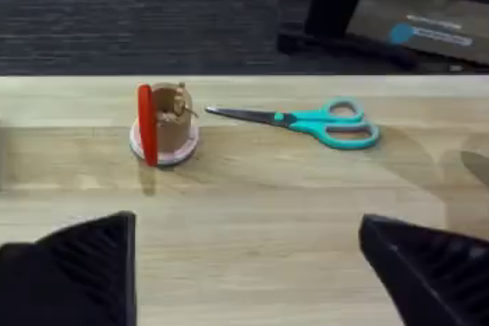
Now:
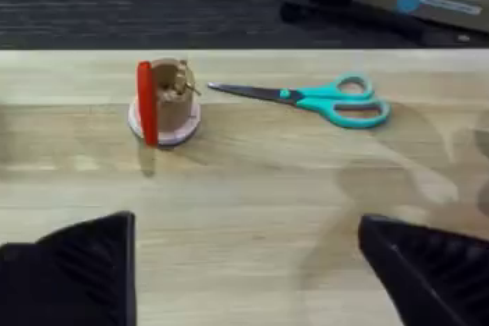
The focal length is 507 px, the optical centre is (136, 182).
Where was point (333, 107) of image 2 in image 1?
[325, 130]
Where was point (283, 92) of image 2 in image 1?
[277, 115]
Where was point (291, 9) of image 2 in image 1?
[287, 40]
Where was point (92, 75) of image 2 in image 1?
[95, 100]
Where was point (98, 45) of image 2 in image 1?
[100, 75]
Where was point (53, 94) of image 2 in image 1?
[58, 117]
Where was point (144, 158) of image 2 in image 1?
[144, 177]
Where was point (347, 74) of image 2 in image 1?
[338, 98]
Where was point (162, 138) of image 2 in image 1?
[162, 158]
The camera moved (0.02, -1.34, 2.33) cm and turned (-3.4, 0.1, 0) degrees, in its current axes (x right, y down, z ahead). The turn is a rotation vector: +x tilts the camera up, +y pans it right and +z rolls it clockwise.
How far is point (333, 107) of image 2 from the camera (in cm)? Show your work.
Same point in image 1: (325, 130)
Lens distortion: small
Without the rotation = (325, 130) rotated by (3.4, -0.1, 0) degrees = (325, 99)
Parallax in x = 325 - 333 = -8 px, too small to triangulate
Depth by eye: about 58.7 cm
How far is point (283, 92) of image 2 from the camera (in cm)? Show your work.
Same point in image 1: (277, 115)
Lens distortion: small
Without the rotation = (277, 115) rotated by (3.4, -0.1, 0) degrees = (277, 84)
Parallax in y = 84 - 92 = -8 px, too small to triangulate
Depth by eye: about 59.8 cm
